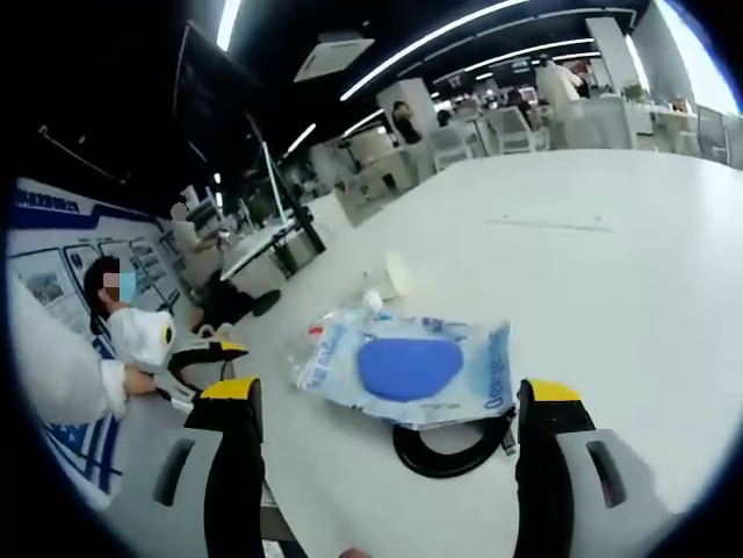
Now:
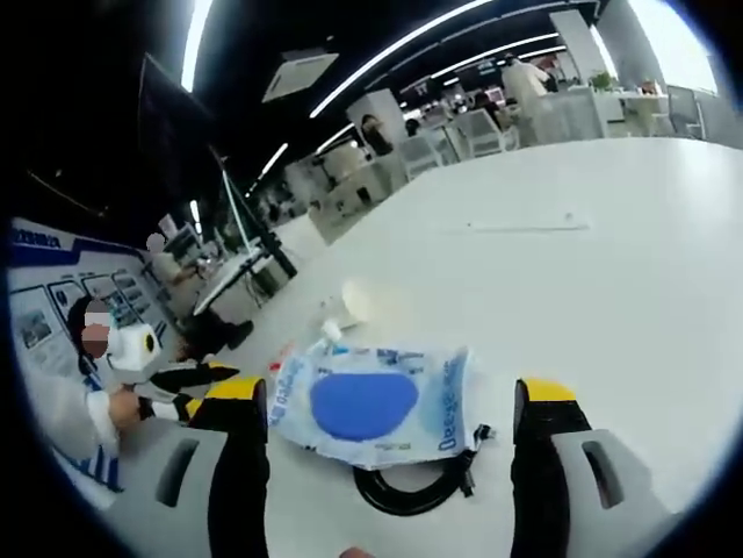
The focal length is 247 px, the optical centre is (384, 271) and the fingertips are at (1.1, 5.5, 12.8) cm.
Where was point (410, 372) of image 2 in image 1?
[456, 339]
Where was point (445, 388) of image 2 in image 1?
[490, 354]
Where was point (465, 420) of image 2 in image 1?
[511, 381]
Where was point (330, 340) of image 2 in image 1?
[370, 309]
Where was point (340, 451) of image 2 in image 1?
[388, 410]
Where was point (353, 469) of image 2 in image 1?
[394, 429]
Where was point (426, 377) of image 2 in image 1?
[471, 344]
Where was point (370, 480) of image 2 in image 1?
[412, 441]
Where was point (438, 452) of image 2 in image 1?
[484, 411]
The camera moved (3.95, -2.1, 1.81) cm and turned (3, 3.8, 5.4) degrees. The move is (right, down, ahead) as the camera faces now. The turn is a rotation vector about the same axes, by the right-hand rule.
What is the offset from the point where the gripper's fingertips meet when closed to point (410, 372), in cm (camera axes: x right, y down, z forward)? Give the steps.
Same point in image 1: (456, 339)
Lens distortion: too large to triangulate
Estimated depth ~ 22.3 cm
Right of the camera ~ 2.5 cm
Down from the camera ~ 9.7 cm
From the fingertips = (right, down, depth) - fingertips = (2.5, 9.7, 22.3) - (1.1, 5.5, 12.8) = (1.4, 4.2, 9.5) cm
If I closed now, would that point be between the fingertips? no
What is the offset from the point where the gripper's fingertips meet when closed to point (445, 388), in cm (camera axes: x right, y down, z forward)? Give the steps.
Same point in image 1: (490, 354)
Lens distortion: too large to triangulate
Estimated depth ~ 18.9 cm
Right of the camera ~ 5.2 cm
Down from the camera ~ 10.0 cm
From the fingertips = (right, down, depth) - fingertips = (5.2, 10.0, 18.9) - (1.1, 5.5, 12.8) = (4.1, 4.5, 6.1) cm
If I closed now, would that point be between the fingertips? no
